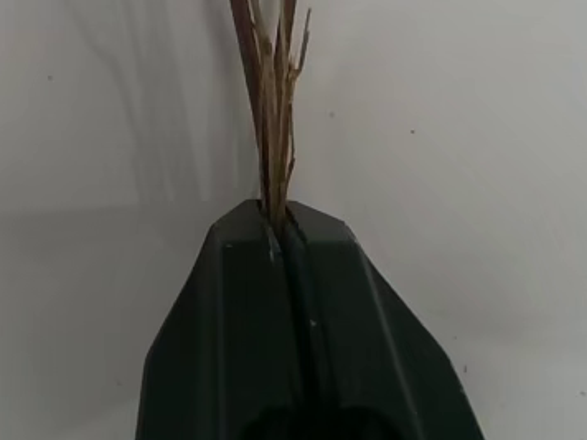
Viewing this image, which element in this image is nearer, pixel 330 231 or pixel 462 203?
pixel 330 231

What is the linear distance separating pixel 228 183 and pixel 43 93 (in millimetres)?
34

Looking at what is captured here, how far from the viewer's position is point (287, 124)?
0.108 metres

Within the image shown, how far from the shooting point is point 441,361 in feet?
0.236

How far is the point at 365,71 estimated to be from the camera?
0.372 ft

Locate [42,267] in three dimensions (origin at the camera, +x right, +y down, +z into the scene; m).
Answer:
(-0.040, 0.008, 0.100)

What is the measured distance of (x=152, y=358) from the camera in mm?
66

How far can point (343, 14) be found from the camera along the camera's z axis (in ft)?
0.371

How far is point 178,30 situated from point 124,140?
0.069ft

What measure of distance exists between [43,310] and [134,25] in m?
0.049

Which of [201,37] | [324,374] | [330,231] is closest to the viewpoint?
[324,374]

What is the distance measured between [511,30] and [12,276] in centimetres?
9.7

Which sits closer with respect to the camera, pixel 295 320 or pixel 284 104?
pixel 295 320

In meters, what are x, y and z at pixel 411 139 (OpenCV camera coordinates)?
(0.020, -0.014, 0.115)

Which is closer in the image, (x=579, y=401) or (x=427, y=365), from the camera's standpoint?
(x=427, y=365)

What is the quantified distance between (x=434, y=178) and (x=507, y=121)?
0.059 feet

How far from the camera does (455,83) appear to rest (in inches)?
4.64

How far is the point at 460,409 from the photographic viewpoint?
0.221ft

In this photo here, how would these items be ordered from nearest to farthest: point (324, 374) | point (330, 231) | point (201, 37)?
point (324, 374) → point (330, 231) → point (201, 37)

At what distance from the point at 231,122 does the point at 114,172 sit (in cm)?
2.1

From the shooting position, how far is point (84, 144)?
103 millimetres

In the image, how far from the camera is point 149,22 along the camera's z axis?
4.17 inches

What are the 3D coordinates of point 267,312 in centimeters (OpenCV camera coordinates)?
(-0.3, 1.0, 7.0)
